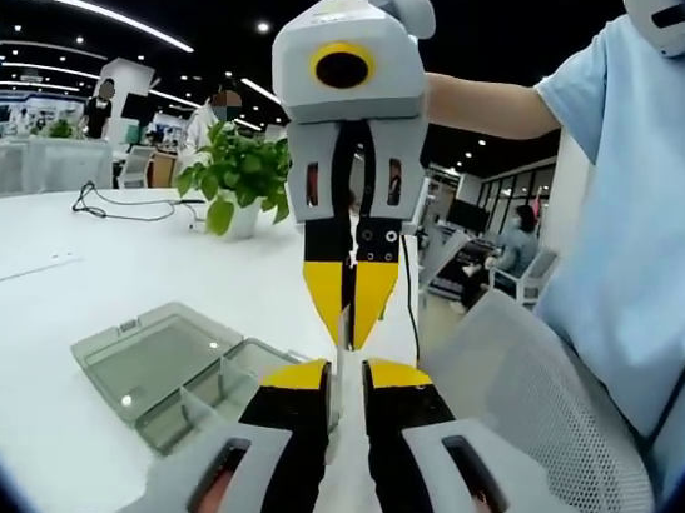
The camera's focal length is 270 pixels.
Q1. Am I right that point [307, 232] is closer to the camera than point [506, 182], or not? True or false?
A1. True.

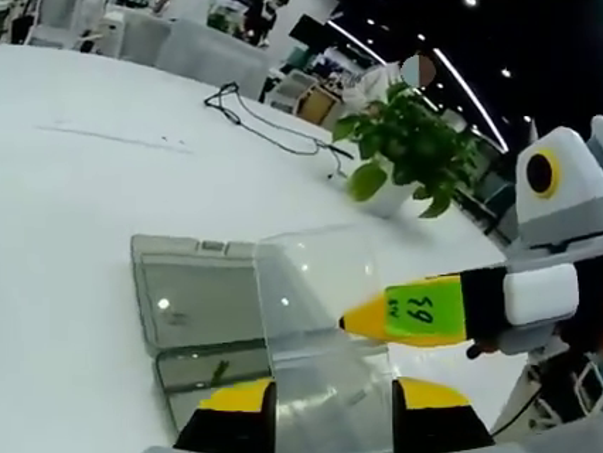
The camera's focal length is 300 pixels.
Q2. Am I right that point [174, 135] is closer to the camera than point [481, 256], or not? True or false?
A2. True.

